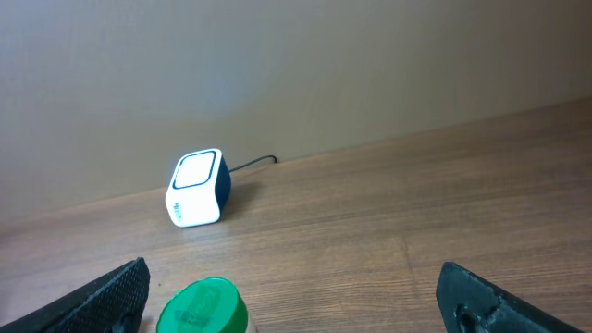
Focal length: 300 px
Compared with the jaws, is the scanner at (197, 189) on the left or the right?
Left, that's it.
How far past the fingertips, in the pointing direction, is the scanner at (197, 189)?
Roughly 35.6 centimetres ahead of the tips.
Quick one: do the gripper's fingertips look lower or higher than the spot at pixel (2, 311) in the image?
The gripper's fingertips are higher in the image.
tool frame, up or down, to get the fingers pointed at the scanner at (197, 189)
Go down.
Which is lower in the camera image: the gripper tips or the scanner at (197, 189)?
The gripper tips are lower in the camera image.
